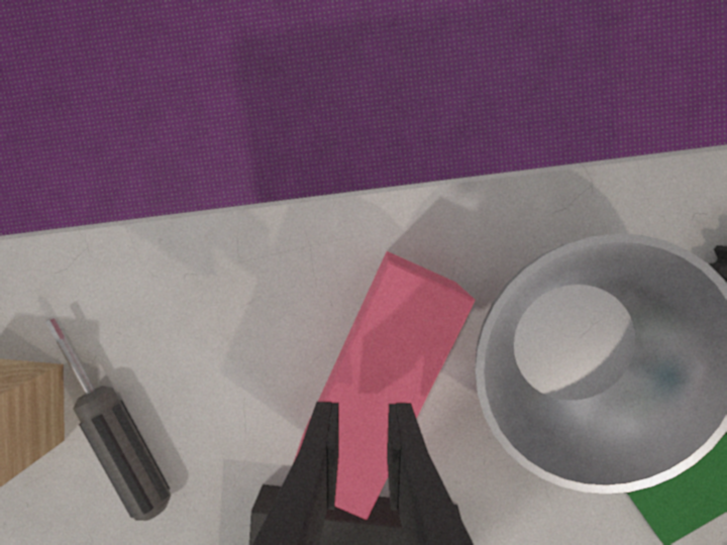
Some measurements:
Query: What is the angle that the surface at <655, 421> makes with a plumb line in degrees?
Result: 33 degrees
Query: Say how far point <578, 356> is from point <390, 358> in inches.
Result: 3.6 in
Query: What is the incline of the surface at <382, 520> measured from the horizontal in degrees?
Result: 88 degrees
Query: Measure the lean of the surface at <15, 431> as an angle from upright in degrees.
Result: 0 degrees
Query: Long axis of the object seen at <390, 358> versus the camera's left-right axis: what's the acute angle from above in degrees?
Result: 66 degrees
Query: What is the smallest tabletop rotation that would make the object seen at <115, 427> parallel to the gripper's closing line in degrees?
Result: 65 degrees
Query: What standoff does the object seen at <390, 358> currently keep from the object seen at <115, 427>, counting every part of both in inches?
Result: 2.6 in
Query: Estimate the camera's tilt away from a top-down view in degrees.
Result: 8 degrees
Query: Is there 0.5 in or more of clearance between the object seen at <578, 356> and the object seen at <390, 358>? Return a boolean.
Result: false
